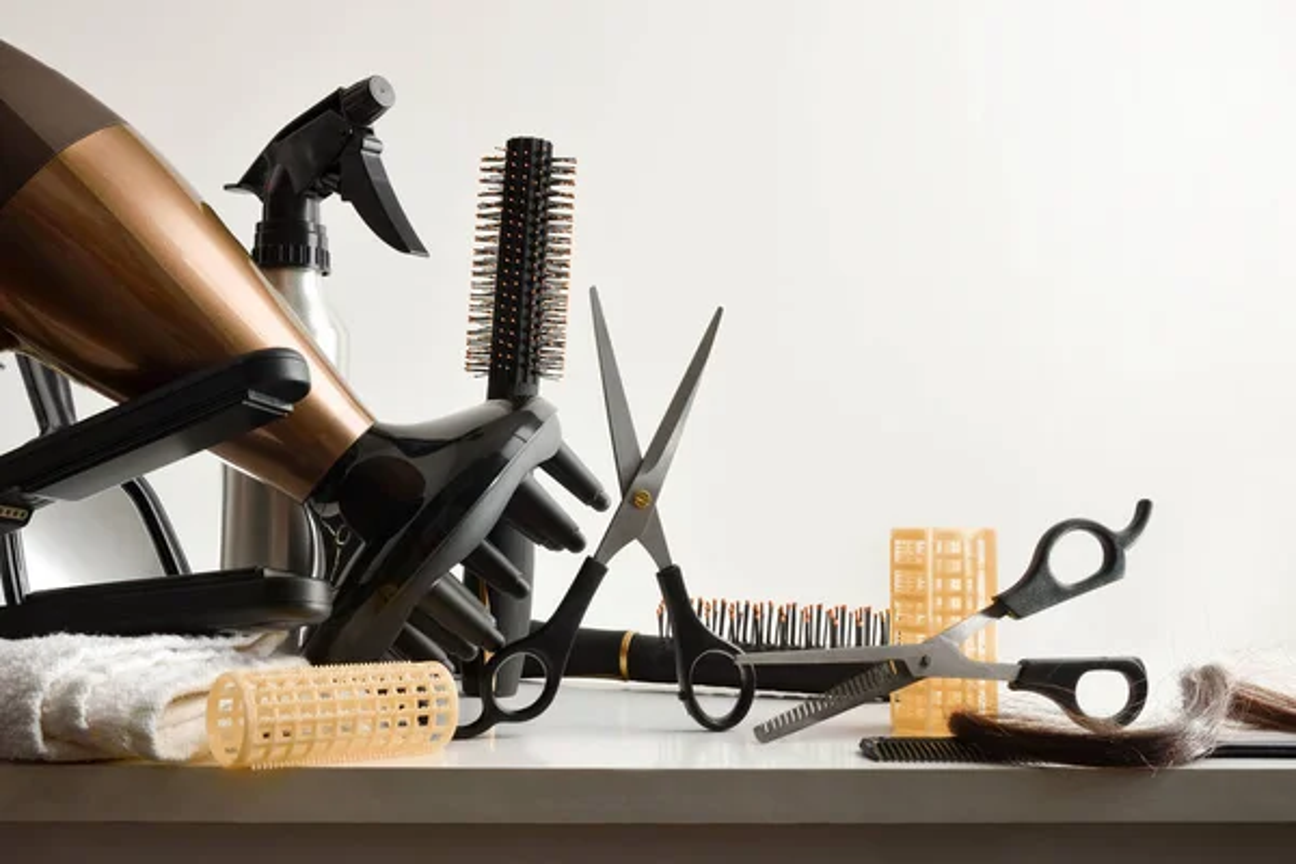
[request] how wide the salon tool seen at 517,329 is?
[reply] approximately 3.9 cm
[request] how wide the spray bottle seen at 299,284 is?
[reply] approximately 6.9 cm
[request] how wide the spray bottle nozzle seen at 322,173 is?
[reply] approximately 7.8 cm
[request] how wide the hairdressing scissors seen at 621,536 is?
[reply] approximately 6.7 cm
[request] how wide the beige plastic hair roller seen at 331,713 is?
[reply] approximately 3.0 cm
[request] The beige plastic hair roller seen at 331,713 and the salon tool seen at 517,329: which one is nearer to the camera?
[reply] the beige plastic hair roller
